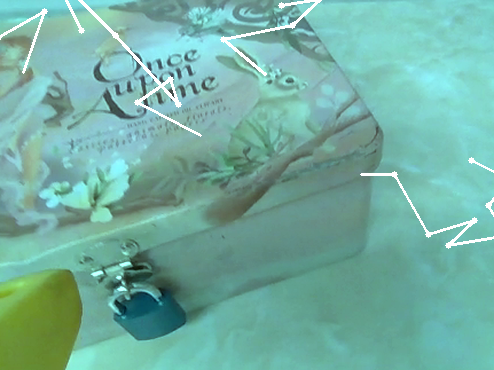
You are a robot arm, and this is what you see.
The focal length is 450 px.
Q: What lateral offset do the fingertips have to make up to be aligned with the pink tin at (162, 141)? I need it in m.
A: left by 0.062 m
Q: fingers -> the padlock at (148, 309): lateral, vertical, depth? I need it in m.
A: left by 0.066 m, then down by 0.087 m, then forward by 0.072 m
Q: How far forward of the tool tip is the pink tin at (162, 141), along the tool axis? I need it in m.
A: 0.110 m
